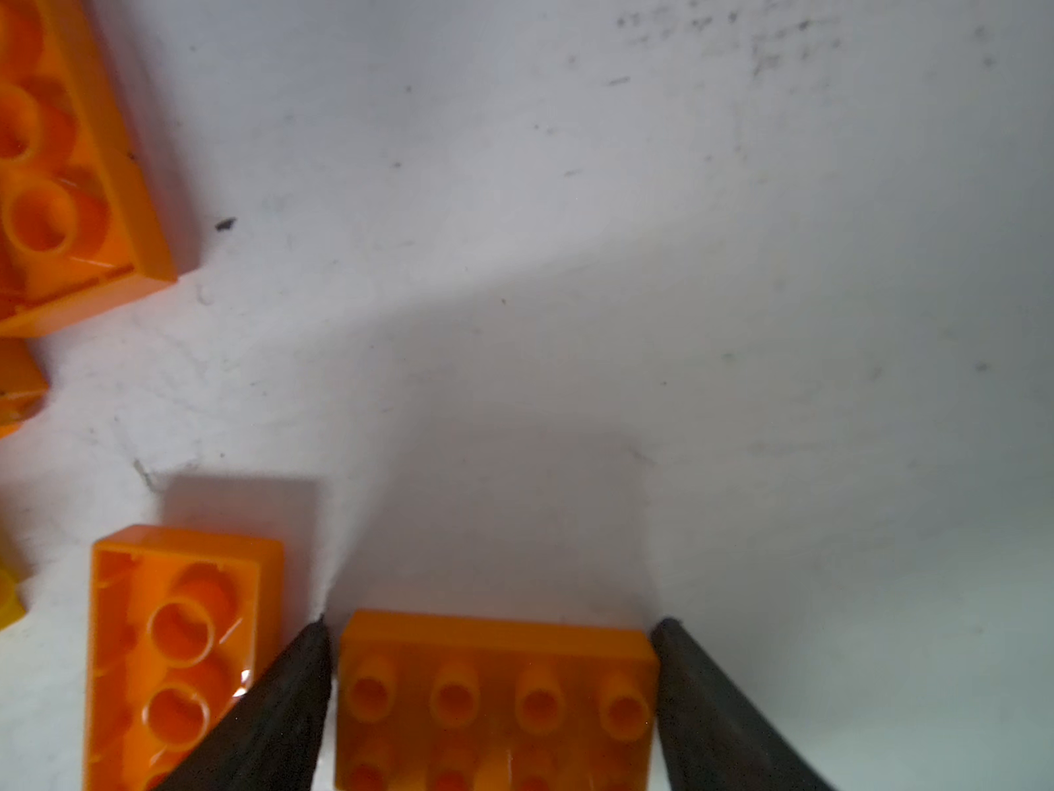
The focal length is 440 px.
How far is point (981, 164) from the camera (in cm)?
9.0
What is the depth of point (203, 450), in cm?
9.4
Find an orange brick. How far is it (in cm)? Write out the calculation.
Position in the image: (478, 704)
Edge pixels: (339, 700), (652, 710)
Apparent size = sqrt((652 - 339)^2 + (710 - 700)^2) = 313 px
Actual size: about 6.0 cm
Depth = focal length * actual size / apparent size = 440 * 6.0 / 313 = 8.4 cm
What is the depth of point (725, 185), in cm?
9.0
